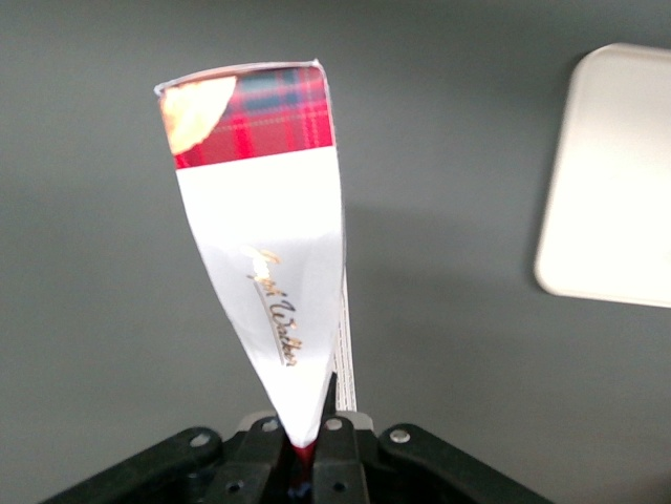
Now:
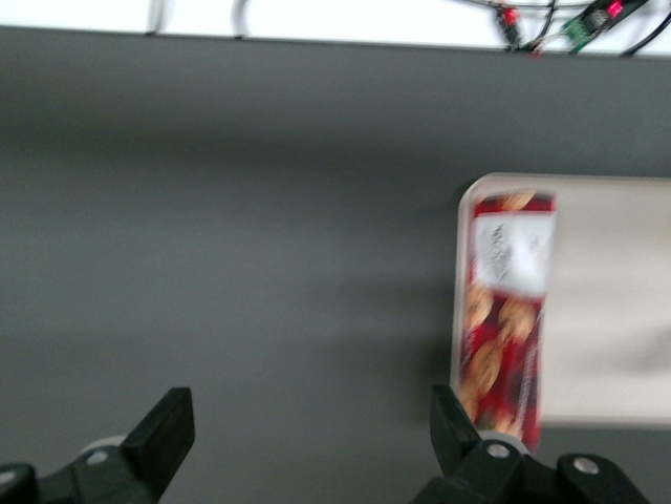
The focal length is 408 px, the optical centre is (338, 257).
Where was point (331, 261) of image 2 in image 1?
[435, 122]
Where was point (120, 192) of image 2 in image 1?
[226, 24]
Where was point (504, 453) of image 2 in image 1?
on the gripper
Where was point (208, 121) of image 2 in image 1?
out of view
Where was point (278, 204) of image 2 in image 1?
[389, 55]
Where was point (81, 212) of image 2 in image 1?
[184, 42]
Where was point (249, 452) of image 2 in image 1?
hidden
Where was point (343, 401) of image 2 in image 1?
[428, 265]
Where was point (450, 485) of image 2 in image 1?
on the gripper
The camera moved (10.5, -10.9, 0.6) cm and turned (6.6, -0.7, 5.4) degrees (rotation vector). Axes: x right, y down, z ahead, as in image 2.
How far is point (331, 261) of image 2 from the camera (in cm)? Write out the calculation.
In image 1: (435, 122)
Lens distortion: small
Without the rotation = (435, 122) rotated by (-6.6, 0.7, -5.4) degrees = (427, 164)
Parallax in y = 164 - 261 = -97 px
Pixels from centre = 164 - 257 = -93 px
Depth = (focal length * move down - pixels from centre * move ahead) / parallax = (408 * (-10.9) - (-93) * 0.6) / (-97) = (-4447.2 - (-55.8)) / (-97) = -4391.4 / (-97) = 45.3 cm
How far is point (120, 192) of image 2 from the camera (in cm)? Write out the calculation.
In image 1: (226, 24)
Lens distortion: small
Without the rotation = (226, 24) rotated by (-6.6, 0.7, -5.4) degrees = (219, 94)
Parallax in x = 219 - 120 = 99 px
Pixels from centre = 219 - 338 = -119 px
Depth = (focal length * move right - pixels from centre * move ahead) / parallax = (408 * 10.5 - (-119) * 0.6) / 99 = (4284 - (-71.4)) / 99 = 4355.4 / 99 = 44.0 cm
